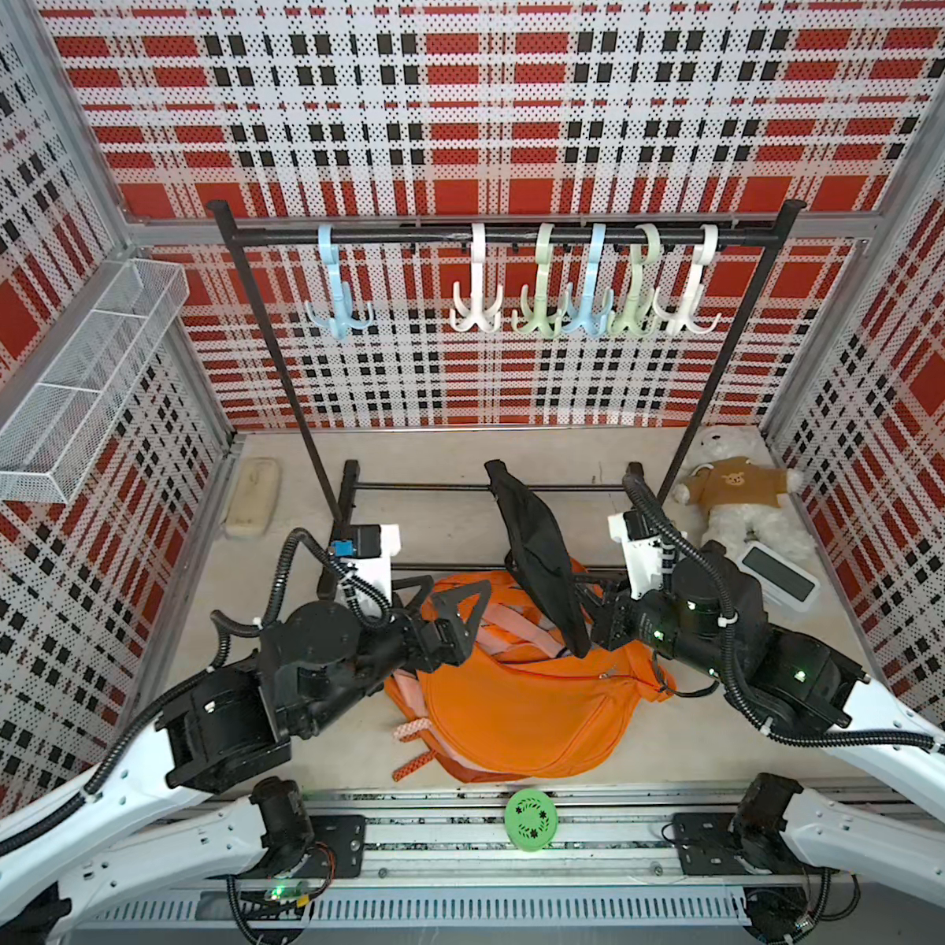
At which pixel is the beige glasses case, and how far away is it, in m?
(257, 481), 1.100 m
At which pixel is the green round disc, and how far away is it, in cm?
(531, 817), 73.3 cm
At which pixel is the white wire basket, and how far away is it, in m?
(45, 449), 0.695 m
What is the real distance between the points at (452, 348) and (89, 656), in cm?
79.1
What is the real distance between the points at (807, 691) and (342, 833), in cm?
59.8
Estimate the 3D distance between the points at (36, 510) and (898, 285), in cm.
129.7
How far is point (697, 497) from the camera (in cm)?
107.0
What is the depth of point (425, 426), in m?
1.291
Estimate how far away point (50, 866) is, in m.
0.418
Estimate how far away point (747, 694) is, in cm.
49.1
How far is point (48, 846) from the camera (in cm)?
41.4
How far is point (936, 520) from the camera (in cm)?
83.7
